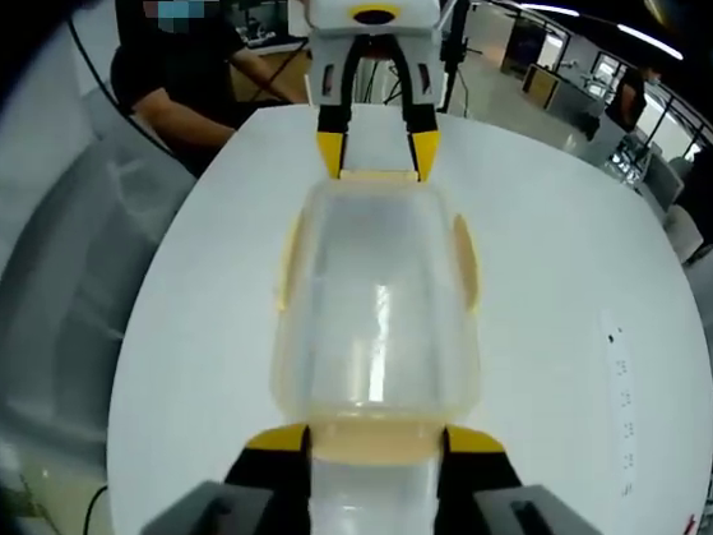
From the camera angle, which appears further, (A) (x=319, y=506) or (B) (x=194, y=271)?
(B) (x=194, y=271)

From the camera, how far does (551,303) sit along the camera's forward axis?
0.242 meters

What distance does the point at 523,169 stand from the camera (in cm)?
39.5

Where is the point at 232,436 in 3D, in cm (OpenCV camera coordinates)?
(-10.4, 13.4, 17.0)

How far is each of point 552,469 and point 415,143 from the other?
1.024ft

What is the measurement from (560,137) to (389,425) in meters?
3.768

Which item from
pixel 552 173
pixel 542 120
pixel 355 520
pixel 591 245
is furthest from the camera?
pixel 542 120

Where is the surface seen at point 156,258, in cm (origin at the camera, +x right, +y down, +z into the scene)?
(-25.4, -1.9, 27.1)

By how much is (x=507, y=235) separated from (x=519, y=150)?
0.964 ft

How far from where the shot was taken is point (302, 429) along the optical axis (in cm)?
9.4

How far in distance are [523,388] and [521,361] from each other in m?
0.026

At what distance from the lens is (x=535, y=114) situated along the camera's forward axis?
2.639m

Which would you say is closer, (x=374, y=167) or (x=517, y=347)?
(x=517, y=347)

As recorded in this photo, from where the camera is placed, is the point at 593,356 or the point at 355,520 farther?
the point at 593,356

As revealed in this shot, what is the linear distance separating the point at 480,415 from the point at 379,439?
13.2 cm

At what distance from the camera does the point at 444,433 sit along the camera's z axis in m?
0.095

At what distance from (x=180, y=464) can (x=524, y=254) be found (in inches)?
16.84

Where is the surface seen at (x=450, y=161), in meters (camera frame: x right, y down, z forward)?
(0.144, -0.169, 0.379)

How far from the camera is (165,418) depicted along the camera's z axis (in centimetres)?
17.1

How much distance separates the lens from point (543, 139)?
7.074 feet

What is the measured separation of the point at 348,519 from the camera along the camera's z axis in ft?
0.445

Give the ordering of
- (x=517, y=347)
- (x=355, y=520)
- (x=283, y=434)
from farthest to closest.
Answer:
(x=517, y=347)
(x=355, y=520)
(x=283, y=434)

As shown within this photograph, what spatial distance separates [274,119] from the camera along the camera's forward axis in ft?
1.535
